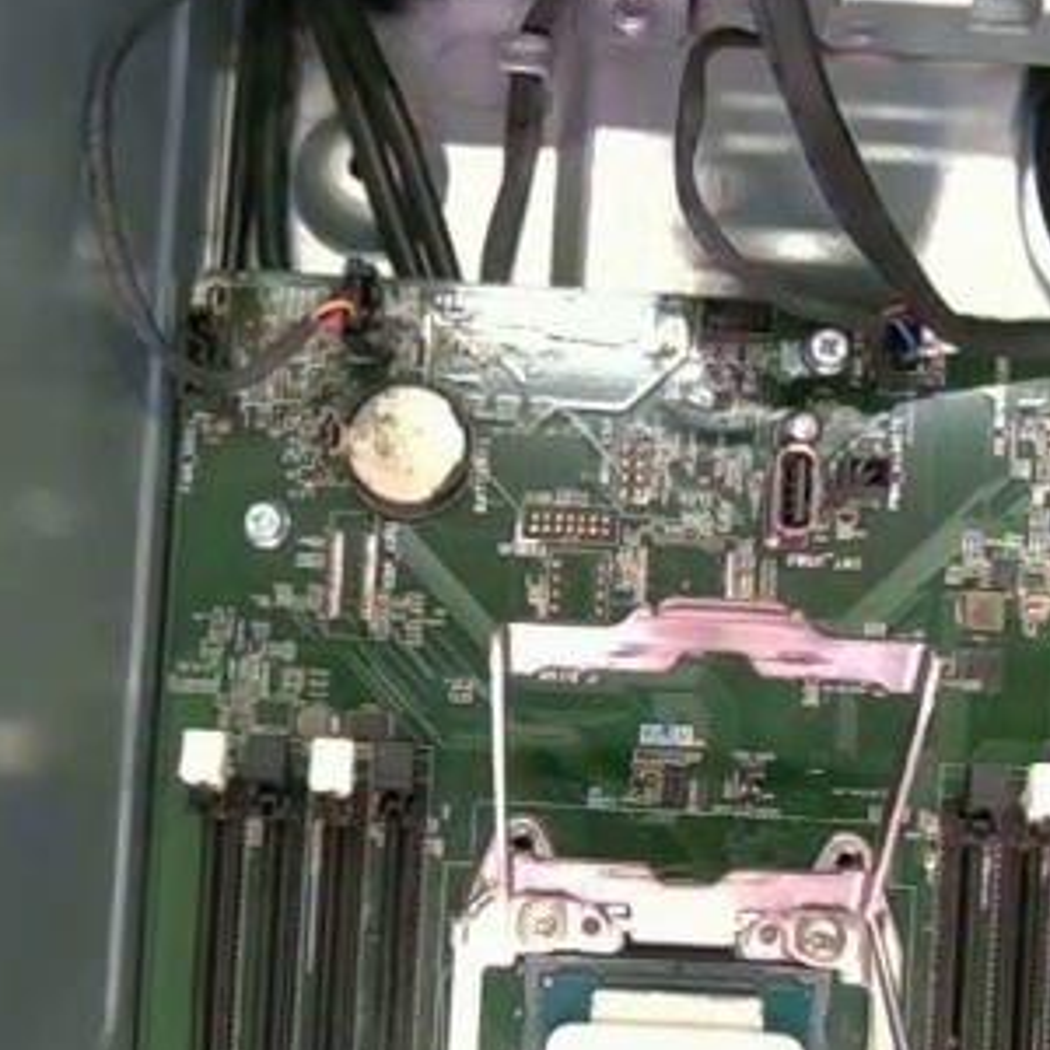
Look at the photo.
With col = 1 - int(2 * x / width), which index would the cpu cover at pixel (708, 638) get, column 0 or column 1?
Column 0
Which side should I shove the cpu cover at pixel (708, 638) from, right or left, so it slides out of the frame across the more distant side edge?
Right
